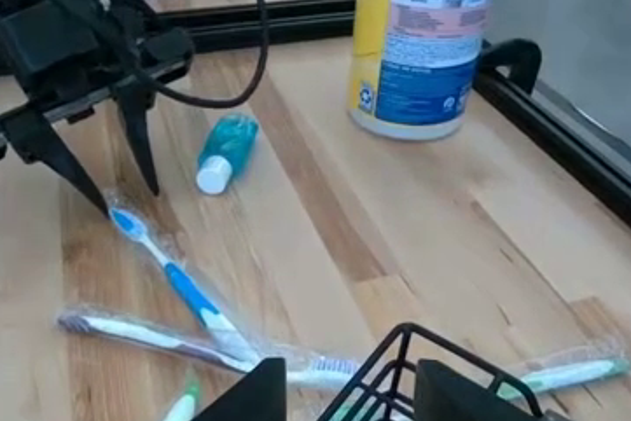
do i go right to grab the toothbrush at 233,343? Write 1 for yes and 0 for no. -> 0
How much further along its pointing direction must the tool tip go to reach the level of the toothbrush at 233,343? Use a full sentence. -> In the pointing direction, the distance still to close between the jaws and the toothbrush at 233,343 is 20.1 cm.
